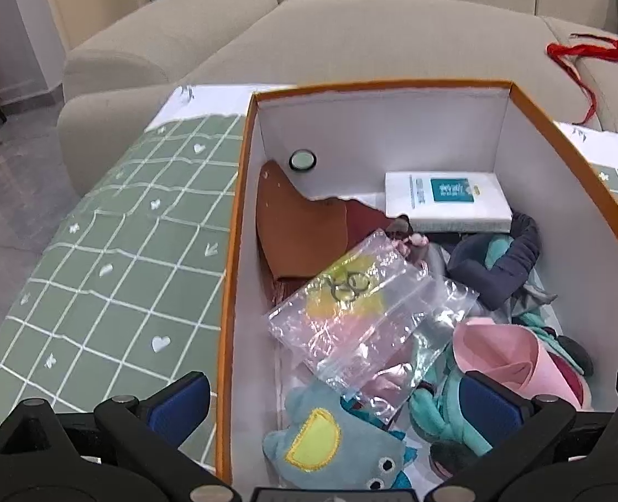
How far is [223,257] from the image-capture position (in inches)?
13.78

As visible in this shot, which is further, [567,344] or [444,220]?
[444,220]

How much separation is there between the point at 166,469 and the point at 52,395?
0.29 meters

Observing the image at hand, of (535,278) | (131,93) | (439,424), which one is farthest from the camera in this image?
(131,93)

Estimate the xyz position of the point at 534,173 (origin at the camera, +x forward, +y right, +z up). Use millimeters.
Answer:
(281, 172, 63)

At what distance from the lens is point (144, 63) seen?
697mm

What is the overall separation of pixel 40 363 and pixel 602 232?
437 millimetres

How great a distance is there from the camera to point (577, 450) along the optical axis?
2.99 inches

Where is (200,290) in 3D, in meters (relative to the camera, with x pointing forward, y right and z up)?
(0.329, -0.088, -0.032)

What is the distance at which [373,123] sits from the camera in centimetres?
32.4

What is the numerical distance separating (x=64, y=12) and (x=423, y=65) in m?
2.25

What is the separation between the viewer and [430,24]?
0.73m

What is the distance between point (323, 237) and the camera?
0.28m

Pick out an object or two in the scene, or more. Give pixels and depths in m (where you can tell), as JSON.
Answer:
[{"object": "pink cloth", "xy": [504, 358], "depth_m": 0.190}, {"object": "red ribbon", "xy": [608, 53], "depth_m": 0.586}, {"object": "blue plush", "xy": [332, 448], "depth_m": 0.188}, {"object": "clear plastic bag", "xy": [366, 307]}, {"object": "white packet", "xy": [449, 196], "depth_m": 0.313}, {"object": "beige sofa", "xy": [387, 32], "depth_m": 0.715}]

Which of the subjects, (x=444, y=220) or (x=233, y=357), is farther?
(x=444, y=220)

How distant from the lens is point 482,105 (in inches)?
12.08

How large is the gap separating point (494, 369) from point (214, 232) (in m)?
0.27

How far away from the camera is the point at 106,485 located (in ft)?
0.18
